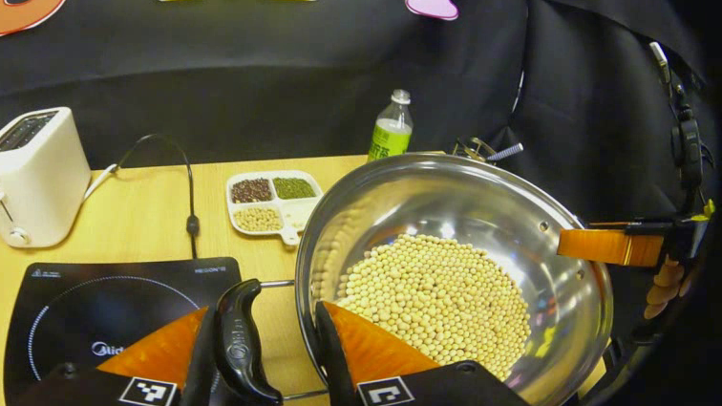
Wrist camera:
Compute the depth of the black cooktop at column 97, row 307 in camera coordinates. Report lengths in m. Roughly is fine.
approx. 0.20 meters
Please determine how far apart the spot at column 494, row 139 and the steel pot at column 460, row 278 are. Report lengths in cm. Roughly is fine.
approx. 92 centimeters
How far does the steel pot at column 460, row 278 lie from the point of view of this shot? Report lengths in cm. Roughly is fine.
approx. 25 centimeters
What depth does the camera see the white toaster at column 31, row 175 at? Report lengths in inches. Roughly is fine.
approx. 8 inches
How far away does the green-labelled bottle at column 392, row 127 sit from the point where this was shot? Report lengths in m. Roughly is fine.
approx. 0.46 meters
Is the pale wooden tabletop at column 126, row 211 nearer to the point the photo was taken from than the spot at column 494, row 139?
yes
